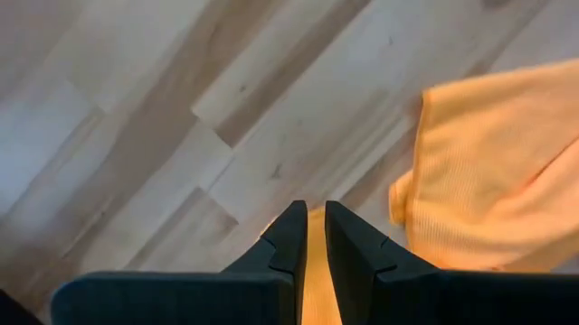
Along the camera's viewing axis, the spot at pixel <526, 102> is 21.0 centimeters out.
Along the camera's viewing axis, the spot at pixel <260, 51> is 22.1 centimeters out.
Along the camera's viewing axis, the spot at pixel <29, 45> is 22.2 centimeters out.
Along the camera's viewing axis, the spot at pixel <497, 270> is 22.0 centimeters out.
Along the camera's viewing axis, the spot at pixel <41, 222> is 24.1 centimeters out.
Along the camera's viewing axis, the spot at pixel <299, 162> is 23.1 centimeters out.
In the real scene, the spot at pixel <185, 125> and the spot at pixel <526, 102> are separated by 25.4 centimeters, point to point.
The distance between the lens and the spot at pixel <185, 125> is 22.9 centimeters.
